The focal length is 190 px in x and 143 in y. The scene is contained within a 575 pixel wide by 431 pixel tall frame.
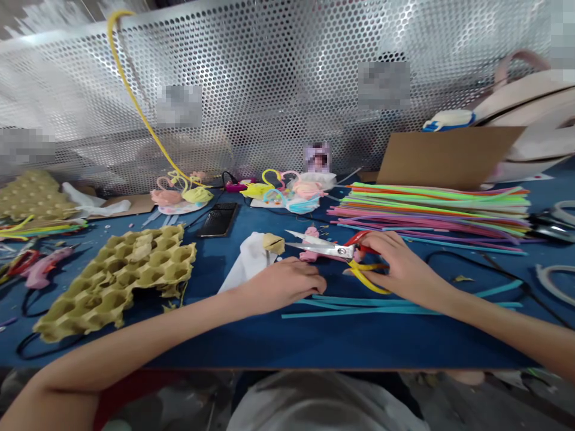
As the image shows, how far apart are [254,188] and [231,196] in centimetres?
12.2

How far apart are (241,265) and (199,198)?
32.5 centimetres

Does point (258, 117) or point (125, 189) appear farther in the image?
point (125, 189)

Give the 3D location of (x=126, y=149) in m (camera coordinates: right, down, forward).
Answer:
(-0.495, -0.270, 0.543)

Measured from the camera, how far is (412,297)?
23.9cm

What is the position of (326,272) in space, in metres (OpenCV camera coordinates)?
(0.069, 0.134, 0.341)

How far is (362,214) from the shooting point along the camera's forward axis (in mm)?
440

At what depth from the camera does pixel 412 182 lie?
493 mm

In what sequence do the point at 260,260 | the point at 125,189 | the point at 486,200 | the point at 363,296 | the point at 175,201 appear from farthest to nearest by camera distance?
the point at 125,189 > the point at 175,201 > the point at 486,200 > the point at 260,260 > the point at 363,296

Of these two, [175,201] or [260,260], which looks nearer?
[260,260]

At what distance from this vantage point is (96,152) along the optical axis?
52.4 cm

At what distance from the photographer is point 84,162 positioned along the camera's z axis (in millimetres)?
532

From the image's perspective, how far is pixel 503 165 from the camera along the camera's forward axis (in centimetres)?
44.3

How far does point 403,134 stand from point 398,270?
1.262 ft

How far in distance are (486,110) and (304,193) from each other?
1.378 feet

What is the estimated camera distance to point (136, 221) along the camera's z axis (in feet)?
1.79

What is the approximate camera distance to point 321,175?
0.57m

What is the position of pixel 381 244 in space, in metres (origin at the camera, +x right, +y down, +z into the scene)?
(0.127, 0.053, 0.268)

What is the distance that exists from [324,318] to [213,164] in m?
0.61

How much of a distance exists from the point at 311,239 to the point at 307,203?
222 mm

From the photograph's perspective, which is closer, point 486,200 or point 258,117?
point 486,200

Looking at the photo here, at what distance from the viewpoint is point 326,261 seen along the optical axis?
356 millimetres

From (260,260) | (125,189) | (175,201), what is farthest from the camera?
(125,189)
